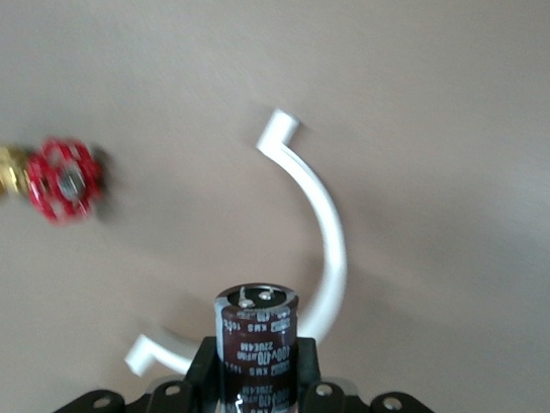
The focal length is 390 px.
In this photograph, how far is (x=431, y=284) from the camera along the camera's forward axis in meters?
0.246

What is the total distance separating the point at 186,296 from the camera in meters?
0.272

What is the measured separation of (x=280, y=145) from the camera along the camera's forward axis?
0.227 m

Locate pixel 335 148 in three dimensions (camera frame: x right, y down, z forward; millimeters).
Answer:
(37, -35, 240)

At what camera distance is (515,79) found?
0.719 ft

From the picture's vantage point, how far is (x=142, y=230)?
0.878 feet

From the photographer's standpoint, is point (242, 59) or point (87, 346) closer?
point (242, 59)

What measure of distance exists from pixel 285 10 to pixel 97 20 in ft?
0.383

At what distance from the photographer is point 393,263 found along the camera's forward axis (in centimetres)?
24.7

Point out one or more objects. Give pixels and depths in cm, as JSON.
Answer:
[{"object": "red valve handle", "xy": [62, 180], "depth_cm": 22.9}, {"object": "electrolytic capacitor", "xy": [257, 347], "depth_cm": 12.7}]

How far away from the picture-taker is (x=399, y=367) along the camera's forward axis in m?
0.259

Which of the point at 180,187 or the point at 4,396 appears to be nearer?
the point at 180,187

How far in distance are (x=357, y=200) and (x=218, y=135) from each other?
0.096 metres

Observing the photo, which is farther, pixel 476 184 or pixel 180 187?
pixel 180 187

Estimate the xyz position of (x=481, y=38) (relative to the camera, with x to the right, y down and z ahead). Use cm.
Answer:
(11.5, -9.3, 21.8)

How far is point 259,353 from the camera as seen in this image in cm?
12.8

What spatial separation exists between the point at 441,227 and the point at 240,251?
5.07 inches
